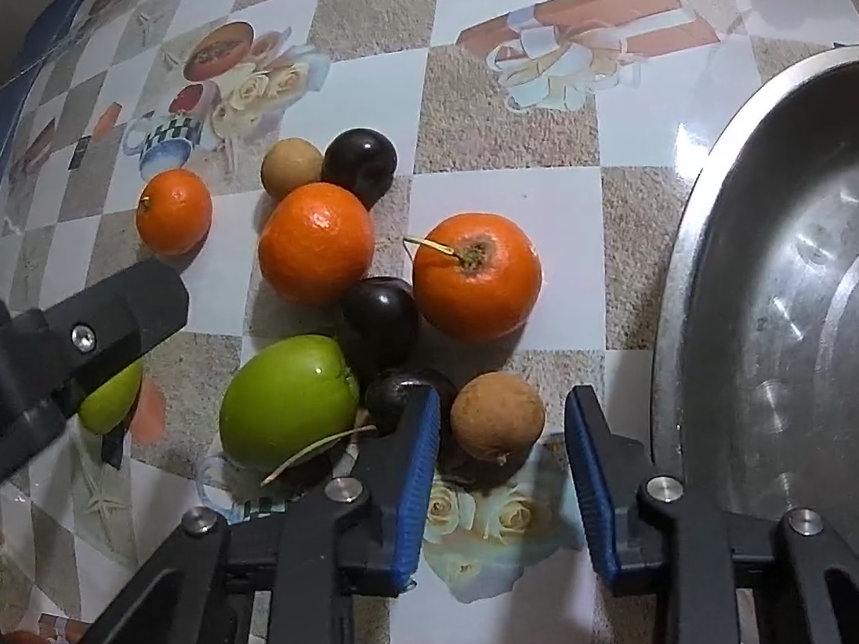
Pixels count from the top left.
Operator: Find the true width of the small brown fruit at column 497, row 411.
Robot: Approx. 2.6 centimetres.
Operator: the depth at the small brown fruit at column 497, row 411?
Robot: Approx. 12.3 centimetres.
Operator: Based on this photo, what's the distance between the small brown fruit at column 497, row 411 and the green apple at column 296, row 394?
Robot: Approx. 5.6 centimetres.
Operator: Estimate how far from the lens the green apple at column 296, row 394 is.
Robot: Approx. 12.3 centimetres.
